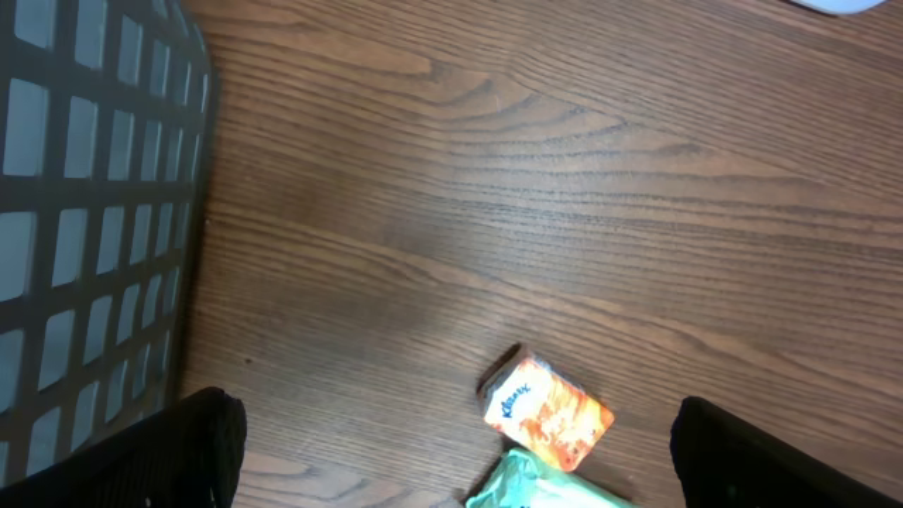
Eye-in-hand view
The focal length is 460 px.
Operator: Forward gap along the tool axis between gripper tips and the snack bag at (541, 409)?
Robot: Estimated 150 mm.
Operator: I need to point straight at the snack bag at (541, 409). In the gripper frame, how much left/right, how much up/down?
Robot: It's 57 mm to the right and 146 mm down.
